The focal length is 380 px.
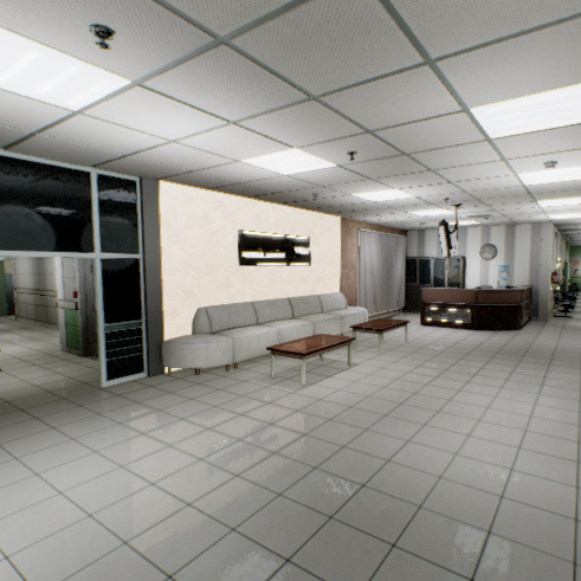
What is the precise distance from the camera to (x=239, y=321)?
7.74 metres

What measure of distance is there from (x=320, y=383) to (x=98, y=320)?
11.5 feet

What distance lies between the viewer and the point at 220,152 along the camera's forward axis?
4.90m

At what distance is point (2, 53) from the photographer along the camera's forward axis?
278 centimetres

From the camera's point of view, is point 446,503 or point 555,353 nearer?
point 446,503

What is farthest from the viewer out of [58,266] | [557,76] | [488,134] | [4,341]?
[4,341]

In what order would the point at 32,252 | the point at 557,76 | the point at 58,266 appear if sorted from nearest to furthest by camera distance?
the point at 557,76
the point at 32,252
the point at 58,266

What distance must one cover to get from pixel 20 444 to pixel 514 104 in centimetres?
589

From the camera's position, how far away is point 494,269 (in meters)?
13.0

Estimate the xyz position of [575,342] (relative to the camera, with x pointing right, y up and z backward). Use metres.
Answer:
(6.96, -1.27, -8.62)

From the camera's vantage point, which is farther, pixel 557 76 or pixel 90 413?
pixel 90 413

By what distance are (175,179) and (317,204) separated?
3.42 m

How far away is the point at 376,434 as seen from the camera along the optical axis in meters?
4.08

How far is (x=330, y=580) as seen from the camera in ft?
7.22

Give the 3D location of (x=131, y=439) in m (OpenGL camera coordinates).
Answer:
(-1.69, -1.61, -4.21)

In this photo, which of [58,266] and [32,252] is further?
[58,266]

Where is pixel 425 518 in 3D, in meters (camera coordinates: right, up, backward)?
(1.00, -1.69, -2.68)

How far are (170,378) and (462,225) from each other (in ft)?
36.0

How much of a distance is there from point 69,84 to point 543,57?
355cm

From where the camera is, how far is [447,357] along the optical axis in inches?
292

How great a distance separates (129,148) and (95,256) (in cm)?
189

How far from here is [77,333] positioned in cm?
828

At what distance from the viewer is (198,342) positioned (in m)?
6.53
